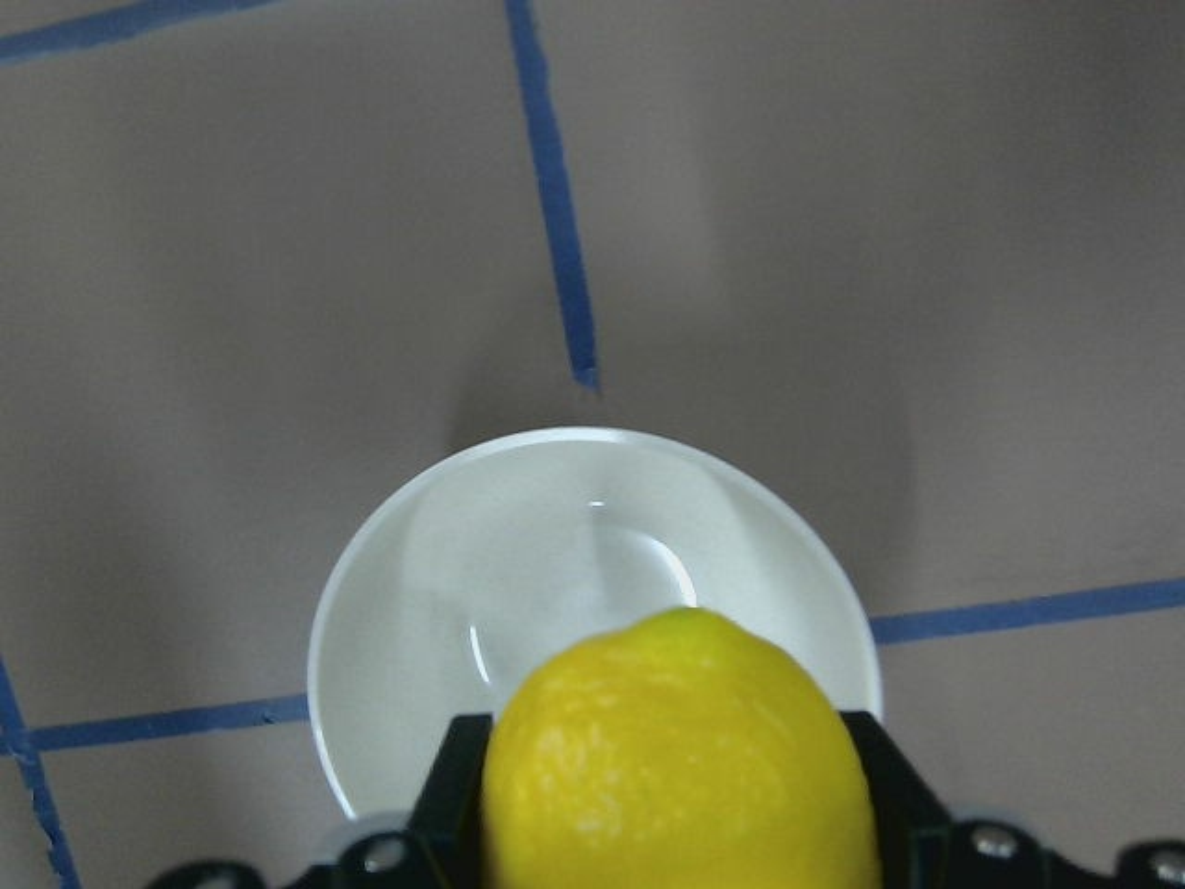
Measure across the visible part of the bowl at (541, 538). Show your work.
True size ≈ 13.9 cm
Edges: (310, 650), (826, 549)
Size in pixels = sqrt((826 - 310)^2 + (650 - 549)^2) = 526 px
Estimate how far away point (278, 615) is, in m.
0.309
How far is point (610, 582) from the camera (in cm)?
29.3
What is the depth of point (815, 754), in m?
0.129
